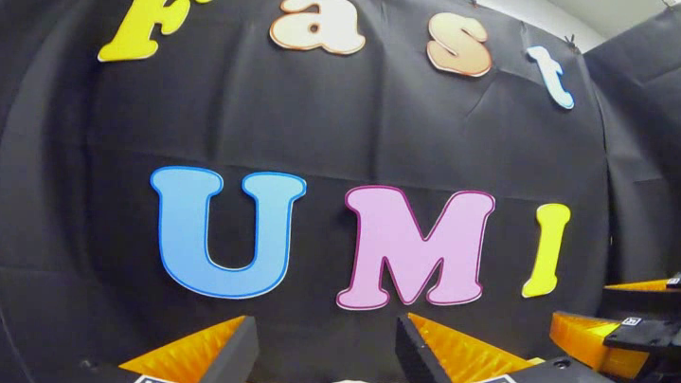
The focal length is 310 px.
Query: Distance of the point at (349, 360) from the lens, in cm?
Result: 63.7 cm
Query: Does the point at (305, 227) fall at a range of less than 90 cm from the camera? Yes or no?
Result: Yes
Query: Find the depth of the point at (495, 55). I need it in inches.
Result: 30.1 in
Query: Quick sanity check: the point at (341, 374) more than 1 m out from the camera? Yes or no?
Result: No
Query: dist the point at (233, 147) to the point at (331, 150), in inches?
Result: 8.3 in
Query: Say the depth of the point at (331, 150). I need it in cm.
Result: 63.9 cm
